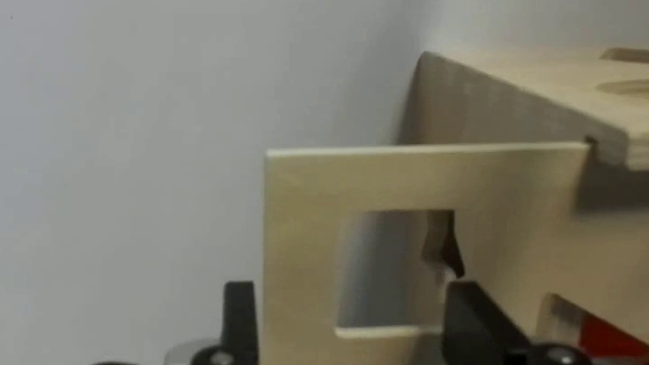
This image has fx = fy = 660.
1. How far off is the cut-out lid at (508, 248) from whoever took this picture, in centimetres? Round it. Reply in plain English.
From the lens, the cut-out lid at (508, 248) is about 17 cm away.
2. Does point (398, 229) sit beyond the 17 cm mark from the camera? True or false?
true
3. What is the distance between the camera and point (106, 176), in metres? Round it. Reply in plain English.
Point (106, 176) sits 0.27 m from the camera.
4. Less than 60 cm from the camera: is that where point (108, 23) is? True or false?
true
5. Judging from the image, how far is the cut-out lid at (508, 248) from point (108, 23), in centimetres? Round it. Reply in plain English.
The distance from the cut-out lid at (508, 248) to point (108, 23) is 17 cm.
